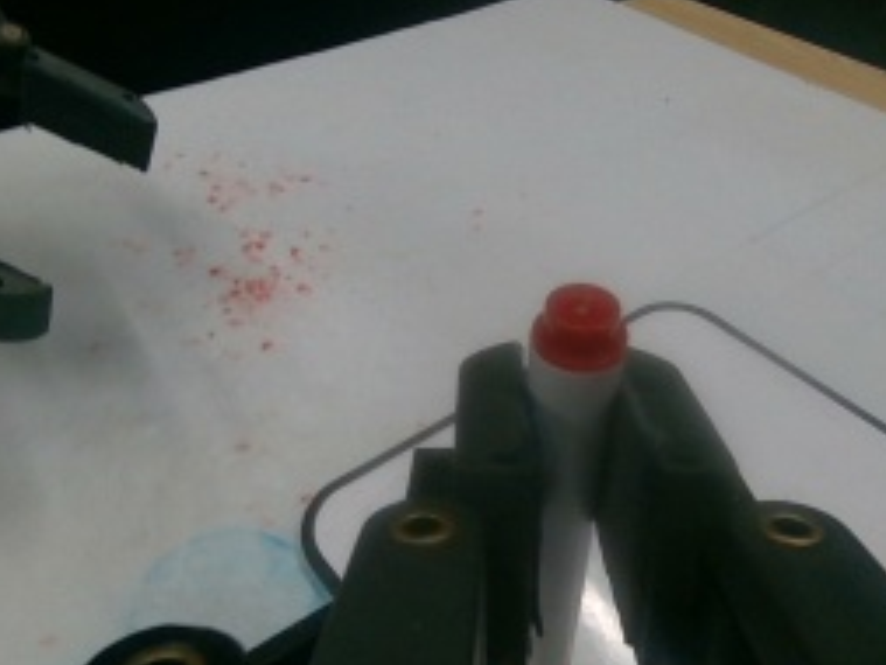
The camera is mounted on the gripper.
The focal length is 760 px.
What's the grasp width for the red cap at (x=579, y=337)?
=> 1.1cm
